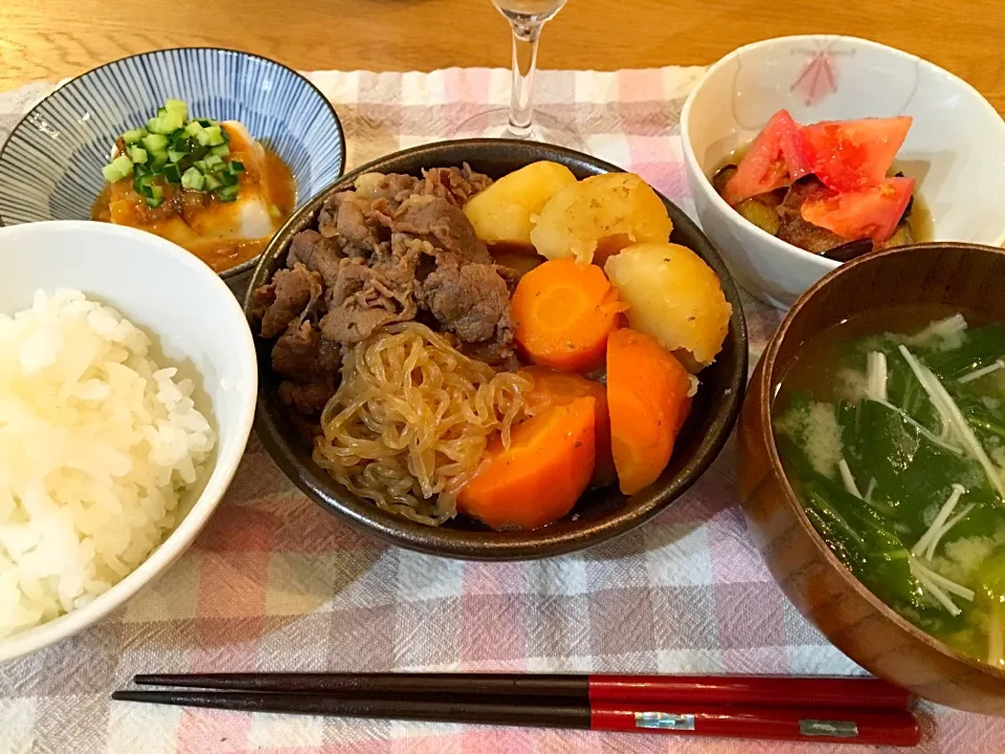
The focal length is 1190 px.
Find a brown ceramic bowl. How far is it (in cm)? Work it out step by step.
Pixel: (593, 504)
Edge pixels: (258, 345), (731, 428)
Span in the image = √((731 - 258)² + (428 - 345)²) = 480 px
True span ≈ 15.1 cm
Depth = focal length · true span / span in the image = 1190 · 15.1 / 480 = 37.4 cm
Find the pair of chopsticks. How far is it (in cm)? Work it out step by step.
Pixel: (571, 699)
Edge pixels: (118, 692), (916, 724)
Span in the image = √((916 - 118)² + (724 - 692)²) = 799 px
True span ≈ 24.3 cm
Depth = focal length · true span / span in the image = 1190 · 24.3 / 799 = 36.2 cm
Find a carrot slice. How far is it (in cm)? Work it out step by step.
Pixel: (643, 406)
Edge pixels: (641, 333), (643, 486)
Span in the image = √((643 - 641)² + (486 - 333)²) = 153 px
True span ≈ 4.8 cm
Depth = focal length · true span / span in the image = 1190 · 4.8 / 153 = 37.3 cm
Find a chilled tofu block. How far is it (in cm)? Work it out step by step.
Pixel: (210, 211)
Edge pixels: (95, 217), (292, 192)
Span in the image = √((292 - 95)² + (217 - 192)²) = 199 px
True span ≈ 8.0 cm
Depth = focal length · true span / span in the image = 1190 · 8.0 / 199 = 47.8 cm
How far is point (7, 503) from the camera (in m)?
0.351
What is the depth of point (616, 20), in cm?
57.9
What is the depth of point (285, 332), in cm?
39.3
